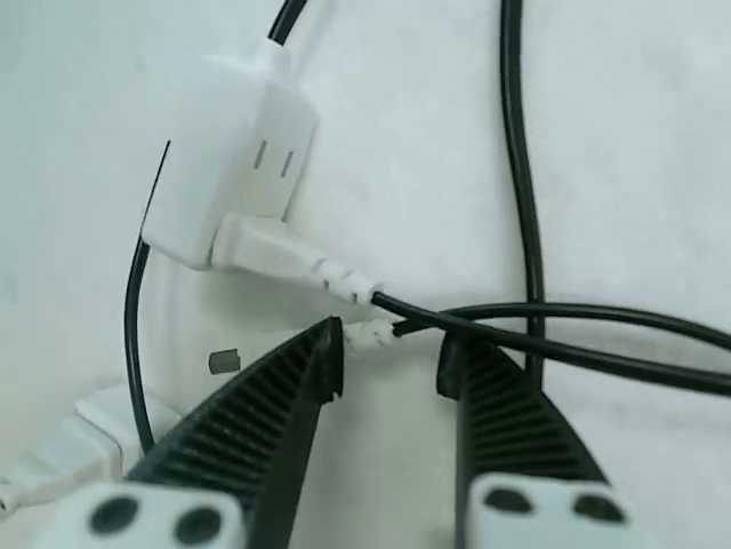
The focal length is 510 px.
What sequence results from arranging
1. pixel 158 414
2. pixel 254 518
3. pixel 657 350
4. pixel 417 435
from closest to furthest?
pixel 254 518, pixel 657 350, pixel 417 435, pixel 158 414

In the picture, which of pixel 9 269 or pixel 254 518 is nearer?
pixel 254 518

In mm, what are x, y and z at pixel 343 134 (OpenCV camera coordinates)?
(-9, -36, 134)

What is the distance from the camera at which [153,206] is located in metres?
0.123

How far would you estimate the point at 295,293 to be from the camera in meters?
0.144

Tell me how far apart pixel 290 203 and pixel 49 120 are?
0.099 metres

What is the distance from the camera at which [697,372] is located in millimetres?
99

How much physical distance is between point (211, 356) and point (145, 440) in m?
0.029

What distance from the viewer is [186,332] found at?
16.0 cm

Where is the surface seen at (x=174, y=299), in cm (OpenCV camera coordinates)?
(-6.3, 0.7, 16.1)

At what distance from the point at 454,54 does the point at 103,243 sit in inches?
4.96

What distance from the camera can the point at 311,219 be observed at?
0.140m

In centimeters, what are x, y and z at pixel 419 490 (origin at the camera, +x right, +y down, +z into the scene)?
(1.1, 5.6, 13.4)

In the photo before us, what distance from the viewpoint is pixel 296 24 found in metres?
0.136

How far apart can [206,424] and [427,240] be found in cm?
6.6

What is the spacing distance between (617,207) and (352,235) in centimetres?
6.3

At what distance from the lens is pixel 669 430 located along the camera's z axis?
11.0cm

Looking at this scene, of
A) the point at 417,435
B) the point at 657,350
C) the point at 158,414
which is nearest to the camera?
the point at 657,350

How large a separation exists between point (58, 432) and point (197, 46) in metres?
0.119

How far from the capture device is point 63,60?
171mm

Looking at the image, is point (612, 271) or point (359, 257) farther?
point (359, 257)

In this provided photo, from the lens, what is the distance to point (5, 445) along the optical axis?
7.91 inches
